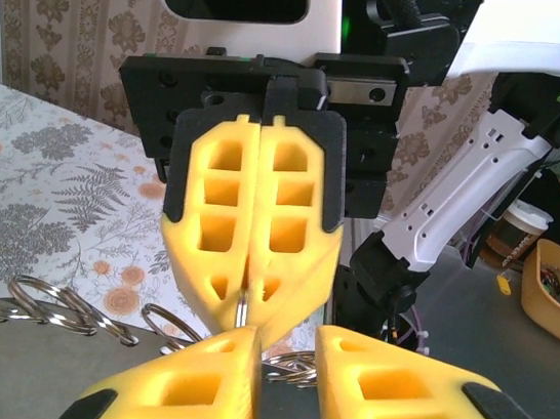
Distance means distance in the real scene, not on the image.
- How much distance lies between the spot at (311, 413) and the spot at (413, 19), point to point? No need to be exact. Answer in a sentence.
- The straight-line distance between the spot at (311, 413) and the spot at (413, 19) is 41 centimeters.
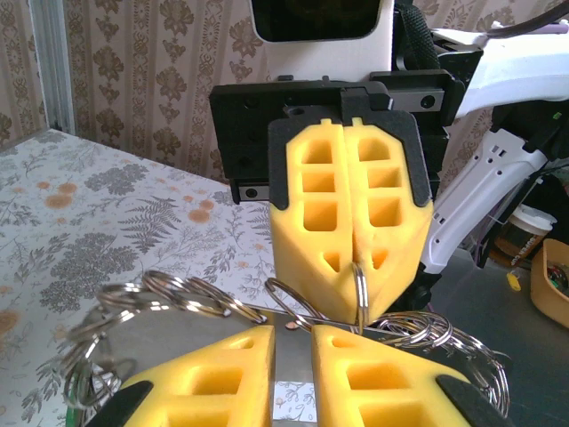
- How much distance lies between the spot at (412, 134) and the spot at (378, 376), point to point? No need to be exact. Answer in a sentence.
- The straight-line distance between the spot at (412, 134) and the spot at (378, 376) is 8 centimeters.
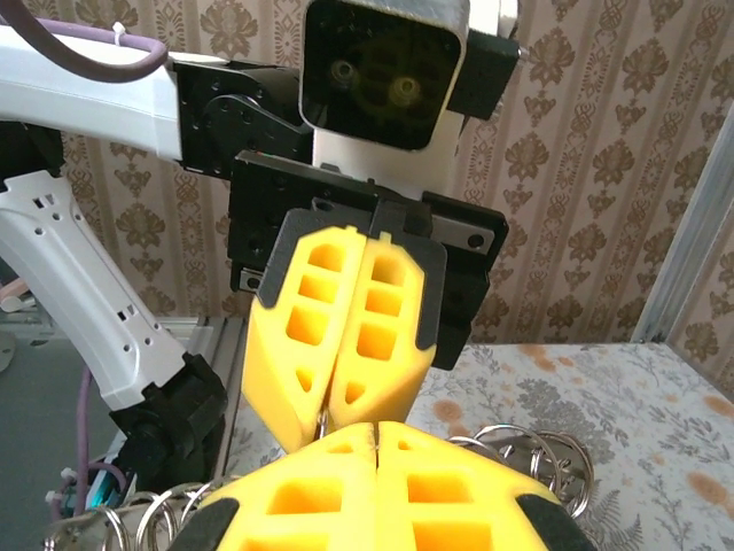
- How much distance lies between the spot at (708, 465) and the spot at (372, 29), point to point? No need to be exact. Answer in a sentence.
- The straight-line distance between the spot at (708, 465) and the spot at (372, 29) is 66 centimeters.
